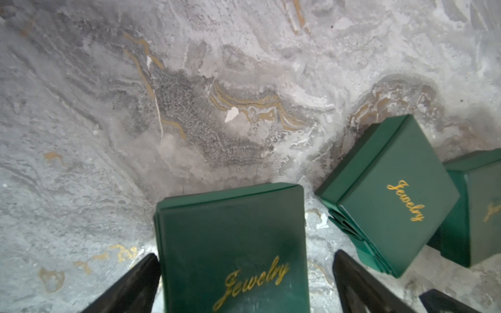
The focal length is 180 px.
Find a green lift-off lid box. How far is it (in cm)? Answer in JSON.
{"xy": [232, 240], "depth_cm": 8.9}
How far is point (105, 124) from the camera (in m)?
0.111
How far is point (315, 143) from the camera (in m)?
0.146
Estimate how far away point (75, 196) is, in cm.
11.1
